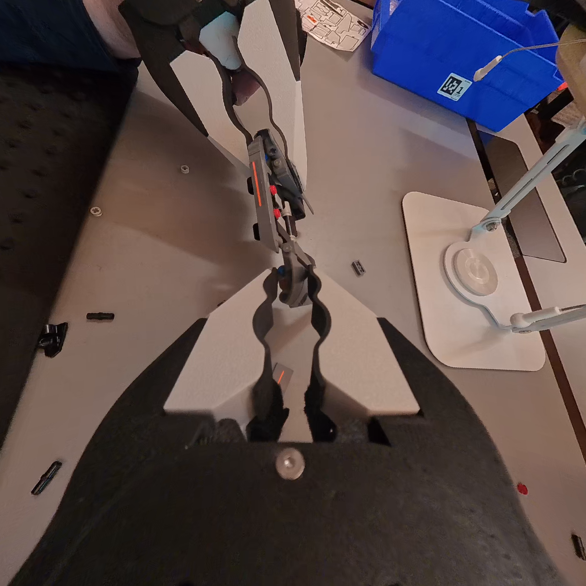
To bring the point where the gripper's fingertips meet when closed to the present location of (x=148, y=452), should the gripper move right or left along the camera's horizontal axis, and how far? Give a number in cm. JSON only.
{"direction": "left", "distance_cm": 3.2}

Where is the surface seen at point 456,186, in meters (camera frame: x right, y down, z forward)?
(0.245, -0.160, 0.368)

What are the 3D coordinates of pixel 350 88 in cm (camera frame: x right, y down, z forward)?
(8.8, -31.6, 37.9)

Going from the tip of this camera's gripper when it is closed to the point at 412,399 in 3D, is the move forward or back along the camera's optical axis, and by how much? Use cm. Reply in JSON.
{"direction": "back", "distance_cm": 8.7}

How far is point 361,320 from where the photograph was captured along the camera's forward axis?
0.093 metres

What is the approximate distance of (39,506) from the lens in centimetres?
14.5

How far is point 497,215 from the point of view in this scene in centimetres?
30.8

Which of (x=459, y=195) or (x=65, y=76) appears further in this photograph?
(x=459, y=195)

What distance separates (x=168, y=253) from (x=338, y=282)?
0.164 m

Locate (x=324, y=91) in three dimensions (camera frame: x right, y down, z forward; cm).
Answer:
(4.6, -29.4, 36.0)

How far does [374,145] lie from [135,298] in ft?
1.171

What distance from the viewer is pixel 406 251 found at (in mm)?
295

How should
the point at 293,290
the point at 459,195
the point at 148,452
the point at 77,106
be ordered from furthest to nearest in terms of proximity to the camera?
1. the point at 459,195
2. the point at 77,106
3. the point at 293,290
4. the point at 148,452

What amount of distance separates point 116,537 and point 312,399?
7.06 inches

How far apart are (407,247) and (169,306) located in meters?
0.267

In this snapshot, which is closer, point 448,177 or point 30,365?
point 30,365

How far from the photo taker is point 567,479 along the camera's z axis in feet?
0.806

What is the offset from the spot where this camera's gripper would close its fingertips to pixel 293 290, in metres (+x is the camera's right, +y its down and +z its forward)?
(0.000, 0.014, -0.019)

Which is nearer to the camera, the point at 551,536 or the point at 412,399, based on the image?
the point at 412,399

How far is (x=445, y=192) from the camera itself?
35.5 centimetres

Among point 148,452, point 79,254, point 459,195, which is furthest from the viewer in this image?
point 459,195

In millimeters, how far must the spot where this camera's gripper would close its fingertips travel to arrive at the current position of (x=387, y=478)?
118

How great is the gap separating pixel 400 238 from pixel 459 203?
0.423ft

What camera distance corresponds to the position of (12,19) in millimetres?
190

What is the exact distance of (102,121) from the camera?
0.748ft

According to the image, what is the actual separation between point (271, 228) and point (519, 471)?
32.3cm

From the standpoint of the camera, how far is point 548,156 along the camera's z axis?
230mm
